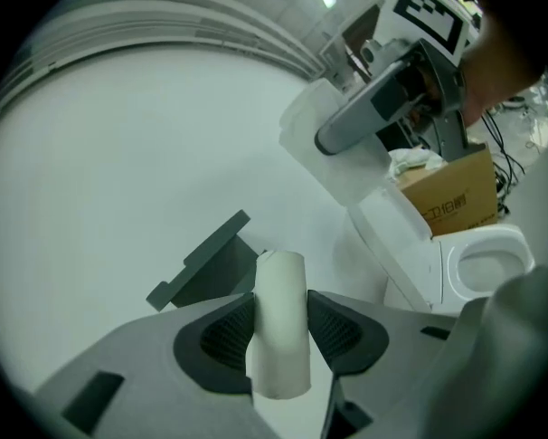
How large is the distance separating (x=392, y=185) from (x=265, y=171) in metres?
0.54

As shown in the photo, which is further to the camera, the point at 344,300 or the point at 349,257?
the point at 349,257

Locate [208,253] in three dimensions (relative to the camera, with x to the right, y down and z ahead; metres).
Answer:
(-0.076, 0.040, 0.147)

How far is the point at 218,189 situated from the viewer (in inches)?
11.07

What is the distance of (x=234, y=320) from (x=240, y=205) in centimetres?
25.2

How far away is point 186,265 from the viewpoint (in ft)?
0.43

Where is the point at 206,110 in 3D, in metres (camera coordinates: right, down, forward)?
(-0.218, -0.351, 0.349)

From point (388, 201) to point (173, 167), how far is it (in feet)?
2.42

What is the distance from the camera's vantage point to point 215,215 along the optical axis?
10.21 inches

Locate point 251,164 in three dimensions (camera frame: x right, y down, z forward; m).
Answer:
(-0.060, -0.151, 0.356)

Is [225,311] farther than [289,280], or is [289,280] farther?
[289,280]

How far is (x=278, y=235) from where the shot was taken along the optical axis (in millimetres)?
318

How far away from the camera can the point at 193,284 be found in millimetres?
200

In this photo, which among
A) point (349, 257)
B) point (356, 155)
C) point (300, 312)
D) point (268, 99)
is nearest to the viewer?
point (300, 312)

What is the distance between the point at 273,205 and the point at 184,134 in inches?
11.71

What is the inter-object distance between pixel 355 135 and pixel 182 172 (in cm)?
30.7

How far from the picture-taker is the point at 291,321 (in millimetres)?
82

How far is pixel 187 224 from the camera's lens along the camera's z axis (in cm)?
22.7

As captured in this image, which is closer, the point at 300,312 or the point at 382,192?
the point at 300,312

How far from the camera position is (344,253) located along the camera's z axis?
16.20 inches

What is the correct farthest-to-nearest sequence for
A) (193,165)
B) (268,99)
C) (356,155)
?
(268,99) → (193,165) → (356,155)

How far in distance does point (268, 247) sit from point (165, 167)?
282mm

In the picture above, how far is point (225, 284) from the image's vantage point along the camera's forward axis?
0.23 meters
